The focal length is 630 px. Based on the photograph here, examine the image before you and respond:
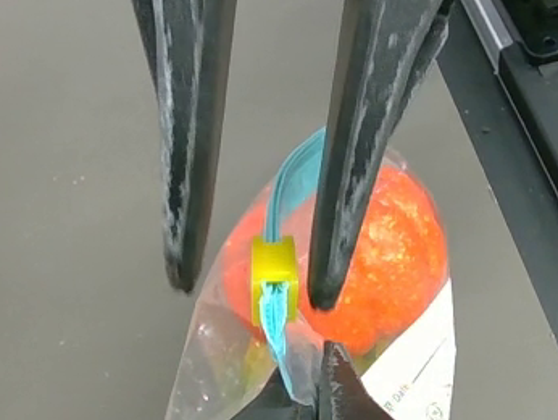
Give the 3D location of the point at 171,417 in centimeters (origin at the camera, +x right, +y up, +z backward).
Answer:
(-5.4, -10.4, -31.0)

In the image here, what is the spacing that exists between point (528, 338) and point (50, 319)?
25.9 centimetres

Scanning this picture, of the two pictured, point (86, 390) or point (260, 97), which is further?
point (260, 97)

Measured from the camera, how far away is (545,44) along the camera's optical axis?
0.391m

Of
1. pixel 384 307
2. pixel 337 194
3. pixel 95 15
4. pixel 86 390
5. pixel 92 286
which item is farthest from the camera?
pixel 95 15

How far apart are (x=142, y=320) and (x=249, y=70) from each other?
18.5cm

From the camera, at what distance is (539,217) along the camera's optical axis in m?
0.347

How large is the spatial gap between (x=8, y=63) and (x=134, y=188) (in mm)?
165

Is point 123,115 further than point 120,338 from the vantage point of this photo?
Yes

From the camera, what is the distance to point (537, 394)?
0.944 ft

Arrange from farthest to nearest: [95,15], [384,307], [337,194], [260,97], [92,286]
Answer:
[95,15] → [260,97] → [92,286] → [384,307] → [337,194]

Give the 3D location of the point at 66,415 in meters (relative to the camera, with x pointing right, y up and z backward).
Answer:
(-0.111, -0.108, -0.325)

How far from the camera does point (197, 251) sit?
0.351ft

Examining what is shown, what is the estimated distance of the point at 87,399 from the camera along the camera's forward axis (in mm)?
328

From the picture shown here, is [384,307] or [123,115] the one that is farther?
[123,115]

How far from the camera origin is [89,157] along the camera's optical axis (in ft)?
1.375

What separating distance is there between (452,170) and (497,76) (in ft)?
0.290

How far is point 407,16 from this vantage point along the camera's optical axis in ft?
0.317

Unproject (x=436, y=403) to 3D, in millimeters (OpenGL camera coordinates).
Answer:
(46, -56, -177)

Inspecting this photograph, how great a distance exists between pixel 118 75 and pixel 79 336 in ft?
0.637

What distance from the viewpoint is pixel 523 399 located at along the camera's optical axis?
0.945 feet

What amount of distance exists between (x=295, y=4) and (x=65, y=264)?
23.9 centimetres

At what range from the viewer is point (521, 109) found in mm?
387
